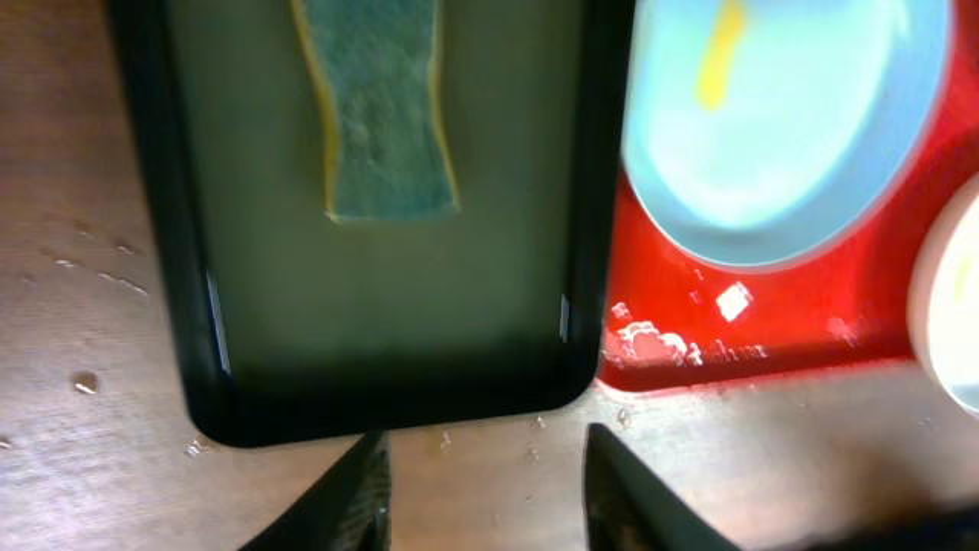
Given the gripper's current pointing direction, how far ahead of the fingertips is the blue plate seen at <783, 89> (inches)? 8.3 inches
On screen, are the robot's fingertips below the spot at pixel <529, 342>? yes
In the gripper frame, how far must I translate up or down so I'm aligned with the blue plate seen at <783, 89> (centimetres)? up 4.6 centimetres
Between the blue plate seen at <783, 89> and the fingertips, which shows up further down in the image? the fingertips
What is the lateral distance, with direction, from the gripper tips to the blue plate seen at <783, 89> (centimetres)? right 15.8 centimetres
